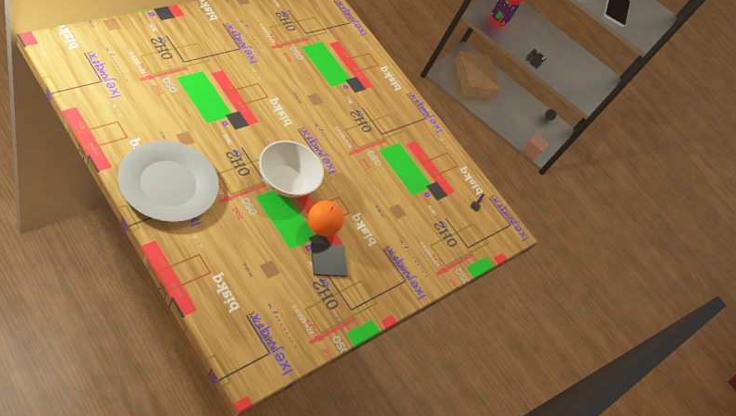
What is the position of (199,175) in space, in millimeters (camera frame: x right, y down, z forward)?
(-284, -55, 1204)

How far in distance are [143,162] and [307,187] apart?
279 mm

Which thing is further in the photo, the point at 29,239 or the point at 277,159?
the point at 29,239

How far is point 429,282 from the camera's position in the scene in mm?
1260

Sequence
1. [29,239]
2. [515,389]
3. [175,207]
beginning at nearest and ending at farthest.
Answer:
1. [175,207]
2. [29,239]
3. [515,389]

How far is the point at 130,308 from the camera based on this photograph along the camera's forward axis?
1750 mm

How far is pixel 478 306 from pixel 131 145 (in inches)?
48.95

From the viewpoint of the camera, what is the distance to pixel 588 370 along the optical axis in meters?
2.142

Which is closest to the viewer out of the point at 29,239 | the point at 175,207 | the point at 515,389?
the point at 175,207

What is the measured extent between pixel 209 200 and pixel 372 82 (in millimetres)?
482

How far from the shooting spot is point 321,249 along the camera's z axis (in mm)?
1213

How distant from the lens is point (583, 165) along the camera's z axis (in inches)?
104.64

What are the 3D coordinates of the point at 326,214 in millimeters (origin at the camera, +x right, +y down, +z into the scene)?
(-69, 10, 1194)

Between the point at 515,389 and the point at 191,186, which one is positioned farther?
the point at 515,389

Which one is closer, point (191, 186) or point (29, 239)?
point (191, 186)

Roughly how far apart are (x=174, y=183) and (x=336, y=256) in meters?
0.295

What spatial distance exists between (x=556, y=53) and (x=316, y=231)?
1.553 metres

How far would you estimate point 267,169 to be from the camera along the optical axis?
1.259m

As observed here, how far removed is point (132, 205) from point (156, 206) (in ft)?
0.124

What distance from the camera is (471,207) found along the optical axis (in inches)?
54.90

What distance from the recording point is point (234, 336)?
107.7 cm

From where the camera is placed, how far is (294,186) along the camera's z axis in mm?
1266

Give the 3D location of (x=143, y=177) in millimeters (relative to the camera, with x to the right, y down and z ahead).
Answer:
(-367, -49, 1167)
